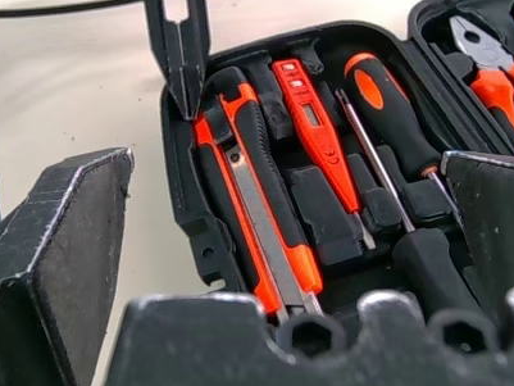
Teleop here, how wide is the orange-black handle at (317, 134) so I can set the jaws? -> 0.7 in.
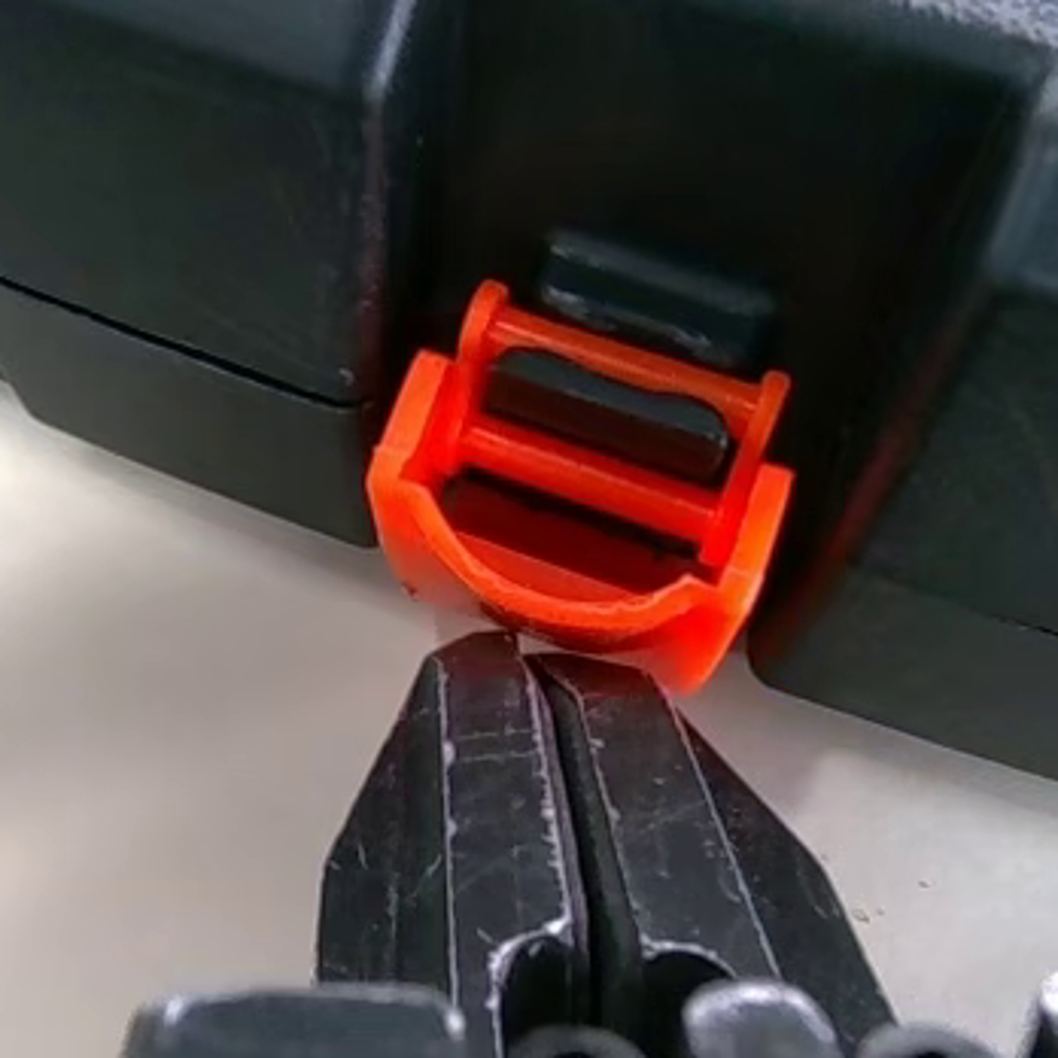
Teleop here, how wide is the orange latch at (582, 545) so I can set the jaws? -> 1.1 in.
